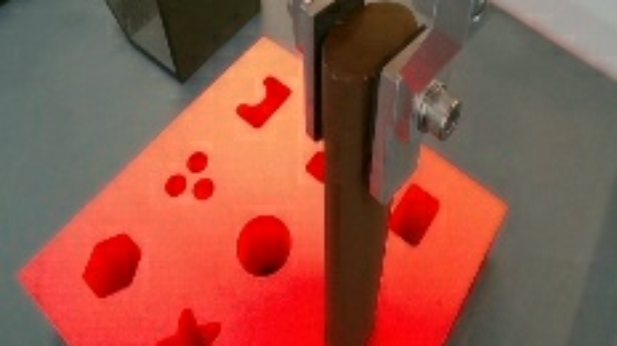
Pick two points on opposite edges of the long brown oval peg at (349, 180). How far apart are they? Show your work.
Actual span ≈ 13.8 cm
Opposite edges: (325, 339), (377, 2)
Span in the image = √((377 − 325)² + (339 − 2)²) = 341 px
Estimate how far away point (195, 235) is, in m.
0.274
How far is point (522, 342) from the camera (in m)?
0.298
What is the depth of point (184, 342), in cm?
25.3
